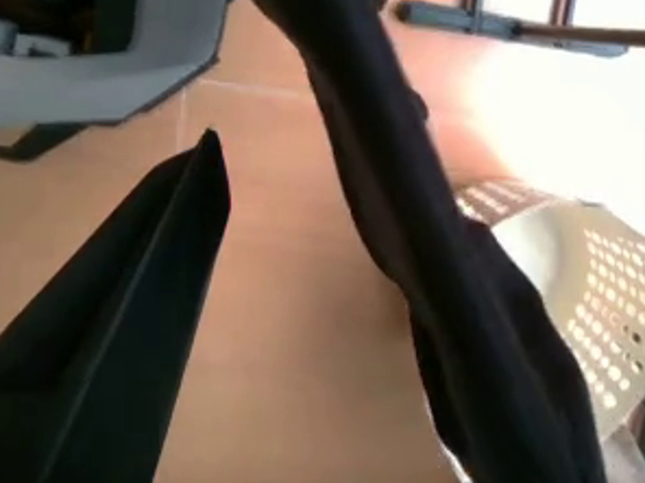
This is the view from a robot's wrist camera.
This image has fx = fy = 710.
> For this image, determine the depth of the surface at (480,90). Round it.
116 cm
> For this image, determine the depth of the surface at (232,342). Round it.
128 cm
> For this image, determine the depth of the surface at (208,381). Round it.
129 cm
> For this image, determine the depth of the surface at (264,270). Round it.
124 cm
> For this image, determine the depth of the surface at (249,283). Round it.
124 cm
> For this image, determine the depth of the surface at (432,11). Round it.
109 cm
